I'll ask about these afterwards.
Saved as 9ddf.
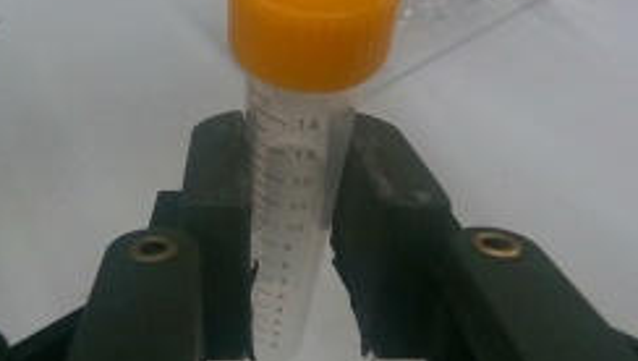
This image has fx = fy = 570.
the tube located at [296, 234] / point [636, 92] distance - 25.0 cm
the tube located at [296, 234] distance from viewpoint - 9.6 cm
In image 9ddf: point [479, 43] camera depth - 30.2 cm
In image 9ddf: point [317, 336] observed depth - 20.6 cm
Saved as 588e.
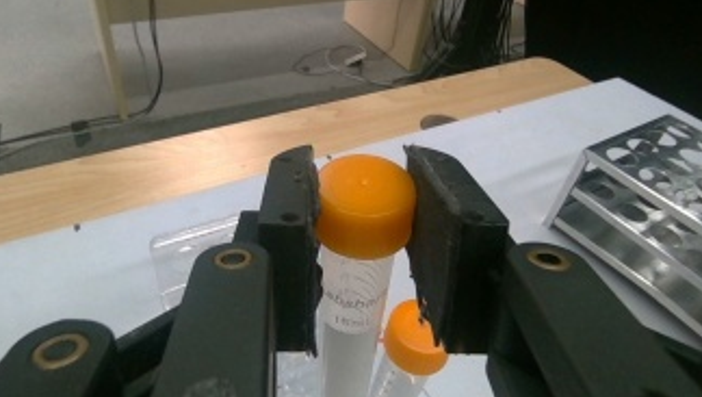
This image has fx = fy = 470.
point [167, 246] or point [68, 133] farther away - point [68, 133]
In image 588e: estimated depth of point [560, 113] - 49.9 cm
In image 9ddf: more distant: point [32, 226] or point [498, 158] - point [498, 158]
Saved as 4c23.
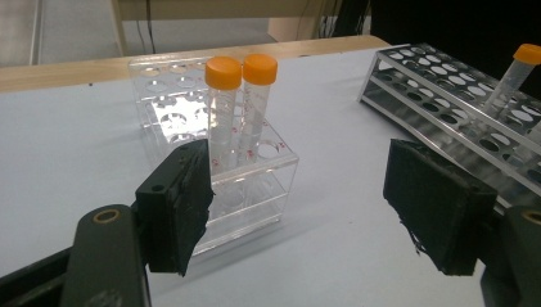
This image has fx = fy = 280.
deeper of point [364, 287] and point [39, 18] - point [39, 18]
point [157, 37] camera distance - 195.1 cm
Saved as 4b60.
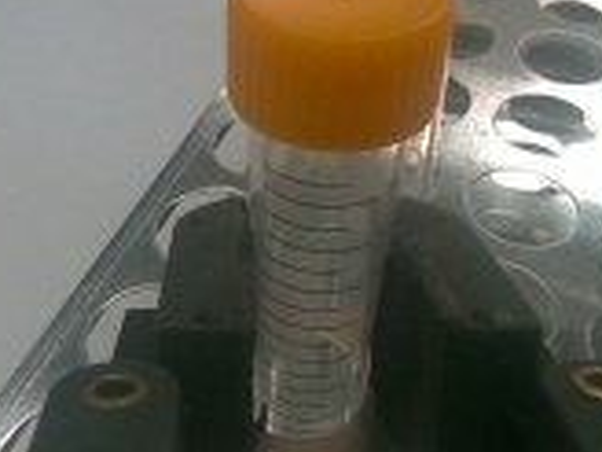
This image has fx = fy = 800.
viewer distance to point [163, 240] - 13.2 cm
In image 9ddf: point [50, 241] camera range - 22.1 cm
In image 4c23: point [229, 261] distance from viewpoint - 20.0 cm
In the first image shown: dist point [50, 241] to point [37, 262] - 1.0 cm
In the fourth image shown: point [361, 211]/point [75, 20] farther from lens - point [75, 20]
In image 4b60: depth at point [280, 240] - 8.4 cm
